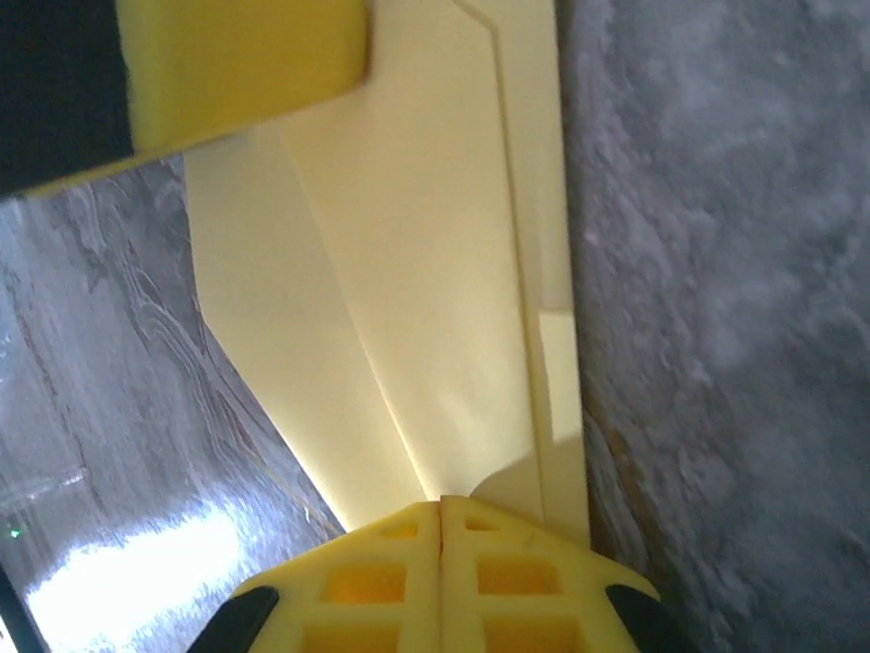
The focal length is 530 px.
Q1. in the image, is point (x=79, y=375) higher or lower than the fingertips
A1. higher

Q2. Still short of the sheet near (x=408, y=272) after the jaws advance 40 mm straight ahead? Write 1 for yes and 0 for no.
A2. 0

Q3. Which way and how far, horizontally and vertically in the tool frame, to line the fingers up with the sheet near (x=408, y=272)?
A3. 6 mm left and 42 mm up

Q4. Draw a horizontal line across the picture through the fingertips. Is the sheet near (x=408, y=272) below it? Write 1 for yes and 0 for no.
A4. 0

